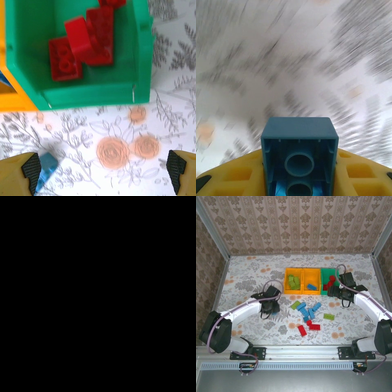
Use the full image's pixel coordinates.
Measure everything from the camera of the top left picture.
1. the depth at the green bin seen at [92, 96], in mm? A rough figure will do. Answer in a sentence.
The green bin seen at [92, 96] lies at roughly 160 mm from the camera.
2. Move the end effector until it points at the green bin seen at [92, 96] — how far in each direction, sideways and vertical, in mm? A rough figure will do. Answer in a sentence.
Relative to where the gripper currently aims, the green bin seen at [92, 96] lies 9 mm left and 5 mm up.
